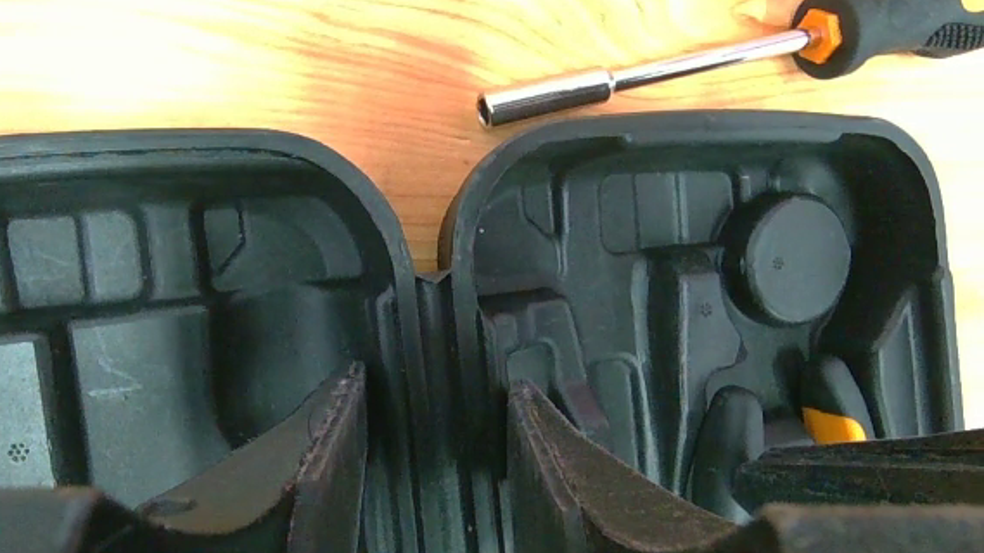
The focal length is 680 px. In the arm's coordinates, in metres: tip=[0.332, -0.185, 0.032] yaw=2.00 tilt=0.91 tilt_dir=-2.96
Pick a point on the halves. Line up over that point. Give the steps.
Halves: at (395, 256)
Spot straight below the gripper: (437, 388)
Error right in the image ~ -0.014 m
Error up in the image ~ 0.028 m
Image right, in the arm's axes = (cos(yaw), sin(yaw)) = (cos(2.00), sin(2.00)) = (-0.416, 0.909)
Image up, in the arm's axes = (-sin(yaw), cos(yaw)) = (-0.909, -0.416)
Move = error right * image right + error up * image up = -0.014 * (-0.416, 0.909) + 0.028 * (-0.909, -0.416) = (-0.020, -0.024) m
Goal = tip + move = (0.332, -0.185) + (-0.020, -0.024) = (0.312, -0.209) m
Distance to move = sqrt((-0.020)**2 + (-0.024)**2) = 0.031 m
Lined up already (within 0.02 m)? 0.031 >= 0.02, so no
